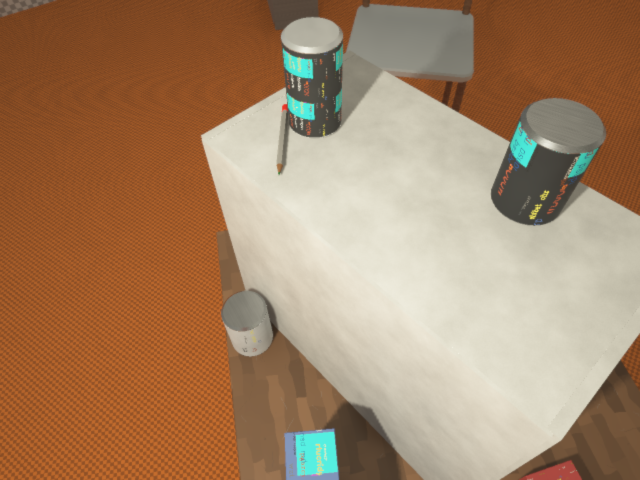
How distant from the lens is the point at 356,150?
1.866 feet

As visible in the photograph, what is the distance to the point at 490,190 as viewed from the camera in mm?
527

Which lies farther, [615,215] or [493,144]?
[493,144]

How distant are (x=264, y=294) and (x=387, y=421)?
0.279 m

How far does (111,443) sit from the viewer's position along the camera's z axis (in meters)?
1.347

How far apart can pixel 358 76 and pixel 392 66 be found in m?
1.036

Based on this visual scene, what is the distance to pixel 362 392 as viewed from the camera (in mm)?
694

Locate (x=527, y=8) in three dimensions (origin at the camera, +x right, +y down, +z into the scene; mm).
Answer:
(1171, -1307, 2679)

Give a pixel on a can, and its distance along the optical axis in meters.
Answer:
[313, 76], 0.507 meters

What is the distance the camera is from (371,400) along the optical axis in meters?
0.684

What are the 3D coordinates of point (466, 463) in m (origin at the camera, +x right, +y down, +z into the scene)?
(0.168, 0.256, 0.544)

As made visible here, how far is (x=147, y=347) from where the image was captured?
151.7 centimetres

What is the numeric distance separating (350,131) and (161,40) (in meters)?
2.363

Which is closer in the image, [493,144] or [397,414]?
[493,144]

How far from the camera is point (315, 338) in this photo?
716 millimetres

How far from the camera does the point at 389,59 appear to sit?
1631mm

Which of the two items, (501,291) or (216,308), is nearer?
(501,291)

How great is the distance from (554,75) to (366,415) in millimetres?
2175
